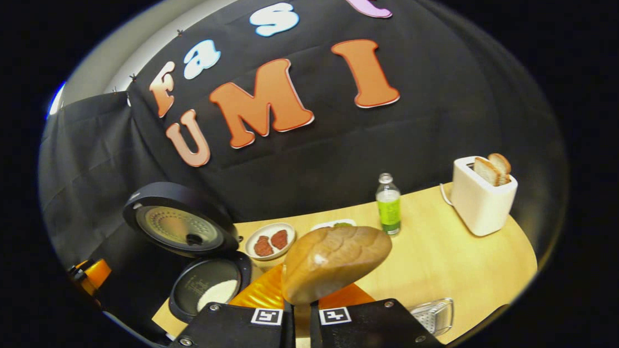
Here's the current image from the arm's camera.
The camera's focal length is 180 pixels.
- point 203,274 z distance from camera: 320 millimetres
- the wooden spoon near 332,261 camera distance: 67 millimetres
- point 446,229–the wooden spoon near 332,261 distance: 516 millimetres
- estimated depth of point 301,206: 793 millimetres
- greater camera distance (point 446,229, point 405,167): point 405,167
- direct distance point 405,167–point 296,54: 641 millimetres
